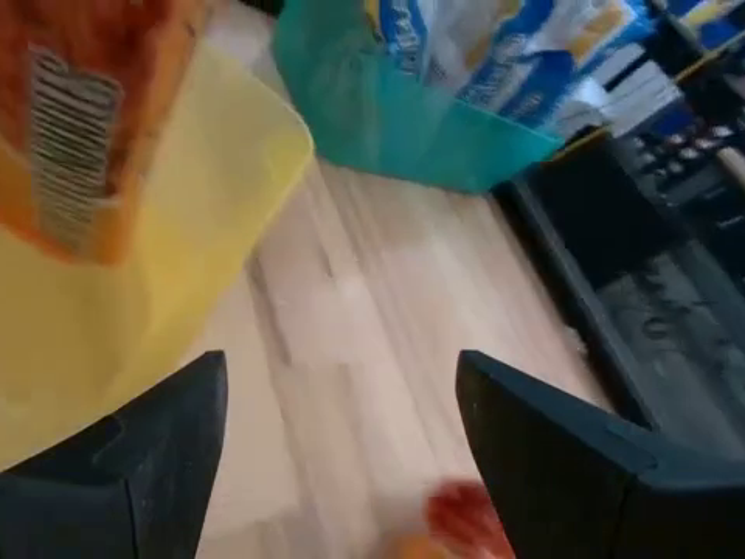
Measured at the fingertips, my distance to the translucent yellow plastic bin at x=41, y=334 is 9.8 centimeters.
